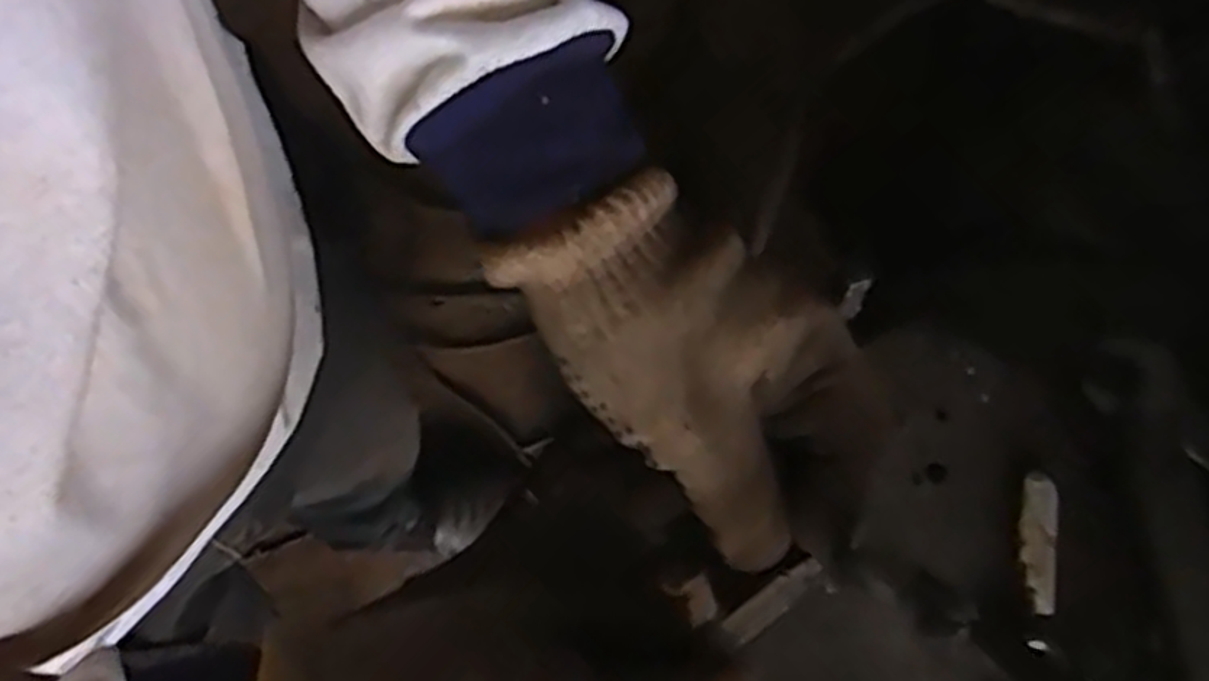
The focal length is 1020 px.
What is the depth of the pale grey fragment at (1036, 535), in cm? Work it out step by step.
Opposite edges: (1040, 472), (1035, 614)
Real size ≈ 4.8 cm
Apparent size = sqrt((1040 - 1035)^2 + (614 - 472)^2) = 142 px
Distance from the camera = focal length * real size / apparent size = 1020 * 4.8 / 142 = 34.5 cm
